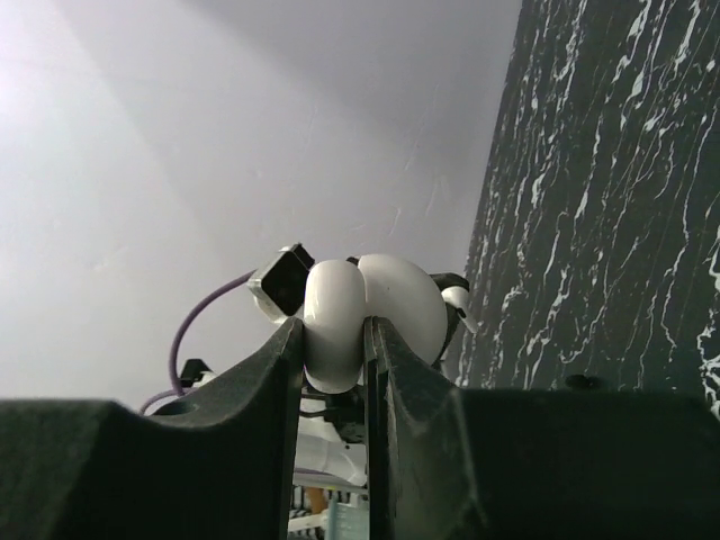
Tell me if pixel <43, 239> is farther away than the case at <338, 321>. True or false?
True.
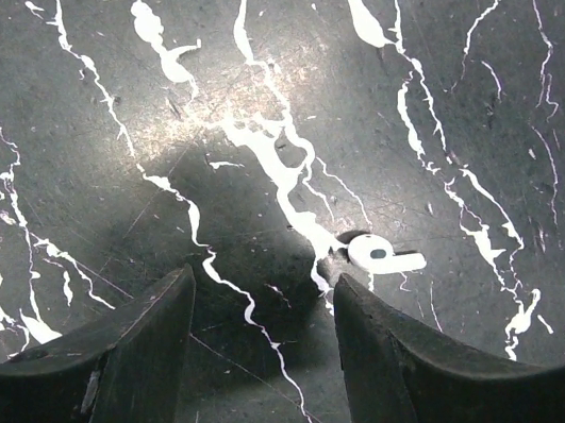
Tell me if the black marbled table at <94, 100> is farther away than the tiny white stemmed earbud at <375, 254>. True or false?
False.
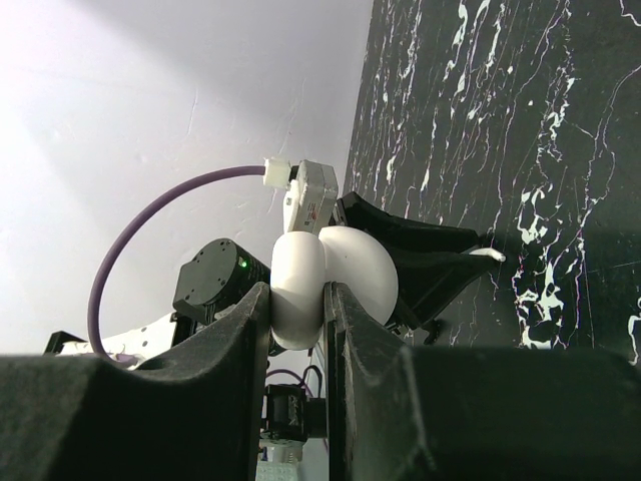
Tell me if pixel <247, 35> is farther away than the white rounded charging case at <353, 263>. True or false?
True.
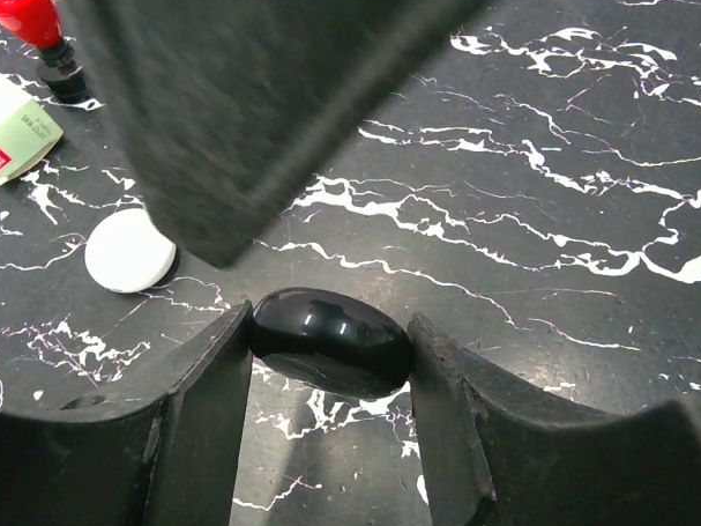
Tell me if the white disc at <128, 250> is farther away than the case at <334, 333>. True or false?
True.
